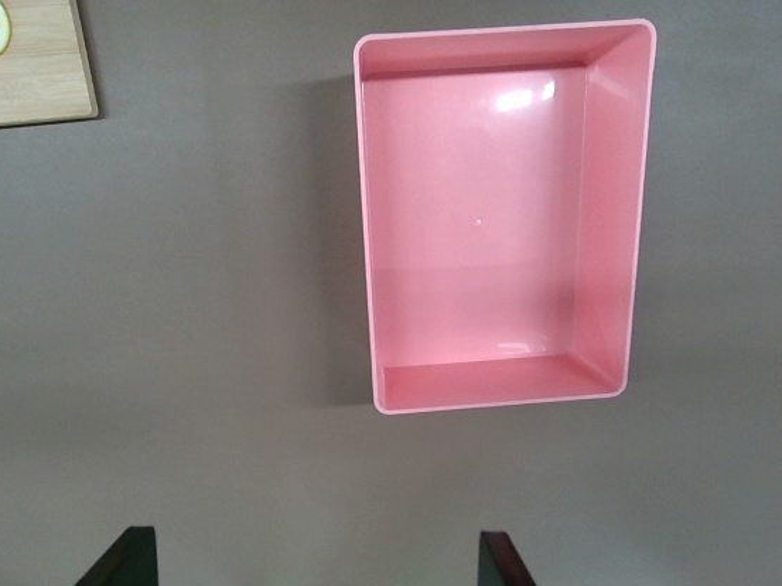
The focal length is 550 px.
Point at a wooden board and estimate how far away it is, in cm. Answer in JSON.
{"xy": [0, 99], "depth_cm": 50.2}
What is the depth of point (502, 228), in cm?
57.0
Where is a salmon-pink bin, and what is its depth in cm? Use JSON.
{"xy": [631, 211], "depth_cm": 48.0}
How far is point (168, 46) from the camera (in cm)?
50.6
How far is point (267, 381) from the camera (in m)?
0.608
